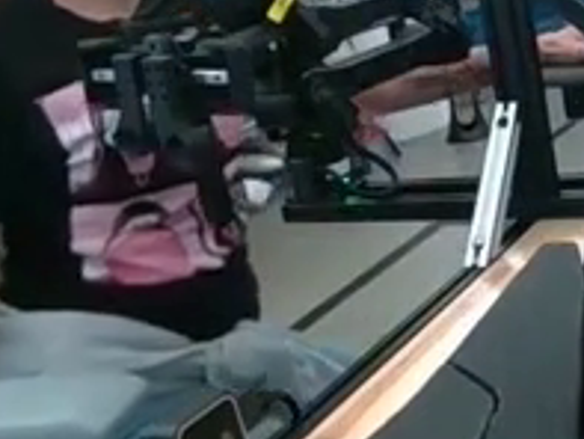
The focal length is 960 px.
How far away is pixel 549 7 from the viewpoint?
744 mm

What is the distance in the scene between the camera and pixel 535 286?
9.0 centimetres

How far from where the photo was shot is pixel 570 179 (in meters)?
0.847

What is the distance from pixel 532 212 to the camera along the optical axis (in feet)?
2.638

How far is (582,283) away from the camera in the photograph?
90mm

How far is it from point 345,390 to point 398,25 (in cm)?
44.2

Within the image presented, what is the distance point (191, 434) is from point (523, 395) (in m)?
0.454

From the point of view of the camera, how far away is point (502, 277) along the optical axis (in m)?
0.722

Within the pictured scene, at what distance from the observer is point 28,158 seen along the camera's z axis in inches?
37.05

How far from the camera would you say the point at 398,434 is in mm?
66

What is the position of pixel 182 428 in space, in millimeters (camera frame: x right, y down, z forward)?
(-51, 102, 510)

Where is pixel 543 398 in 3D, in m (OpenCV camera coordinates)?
(0.018, 0.013, 0.068)

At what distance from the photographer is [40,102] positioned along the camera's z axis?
3.063 feet

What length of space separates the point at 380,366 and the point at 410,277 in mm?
269

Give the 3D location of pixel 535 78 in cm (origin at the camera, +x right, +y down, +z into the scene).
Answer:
(20.0, -11.5, 77.0)
